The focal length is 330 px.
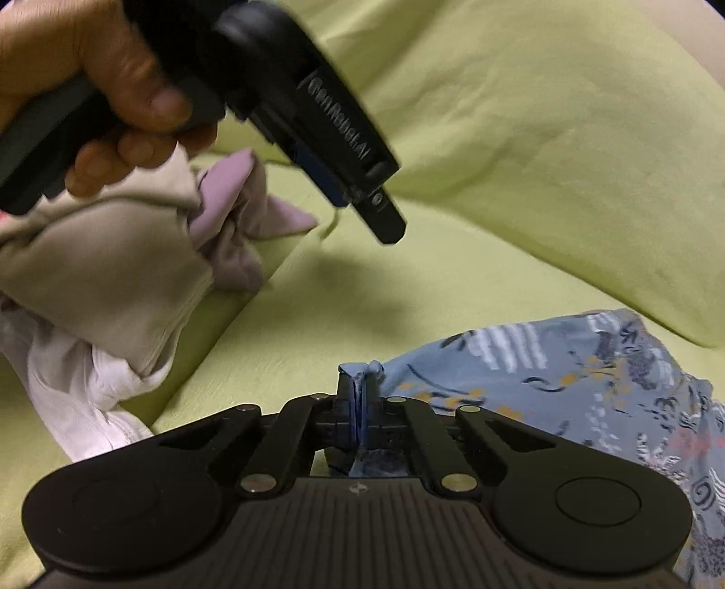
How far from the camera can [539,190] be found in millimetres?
363

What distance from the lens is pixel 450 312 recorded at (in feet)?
0.98

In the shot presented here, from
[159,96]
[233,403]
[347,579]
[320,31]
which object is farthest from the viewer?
[320,31]

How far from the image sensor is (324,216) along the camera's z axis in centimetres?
38.2

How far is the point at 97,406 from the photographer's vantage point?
0.14m

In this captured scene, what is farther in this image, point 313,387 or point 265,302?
point 265,302

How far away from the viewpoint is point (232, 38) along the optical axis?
0.09 m

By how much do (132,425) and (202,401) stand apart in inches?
1.80

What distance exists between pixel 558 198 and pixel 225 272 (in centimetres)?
39.3

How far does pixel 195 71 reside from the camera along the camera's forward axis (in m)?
0.10

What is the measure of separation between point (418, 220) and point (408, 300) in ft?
0.60

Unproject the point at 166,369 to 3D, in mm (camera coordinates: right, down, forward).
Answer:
(-104, 35, 165)

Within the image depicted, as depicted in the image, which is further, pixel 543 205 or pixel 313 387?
pixel 543 205

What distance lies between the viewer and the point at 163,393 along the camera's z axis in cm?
16.7

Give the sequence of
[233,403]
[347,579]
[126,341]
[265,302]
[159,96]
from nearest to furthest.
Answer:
[347,579] → [159,96] → [126,341] → [233,403] → [265,302]

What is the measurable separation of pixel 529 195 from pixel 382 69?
0.803 feet

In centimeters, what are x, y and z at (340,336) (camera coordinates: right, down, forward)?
(-1.0, 2.2, 24.3)

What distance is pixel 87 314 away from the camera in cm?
14.1

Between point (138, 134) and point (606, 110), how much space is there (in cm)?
46.6

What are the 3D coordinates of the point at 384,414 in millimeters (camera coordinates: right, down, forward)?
(9, 33, 99)

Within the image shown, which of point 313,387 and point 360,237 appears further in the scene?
point 360,237

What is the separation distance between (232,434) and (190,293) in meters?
0.14

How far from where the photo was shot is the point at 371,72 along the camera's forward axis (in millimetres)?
352
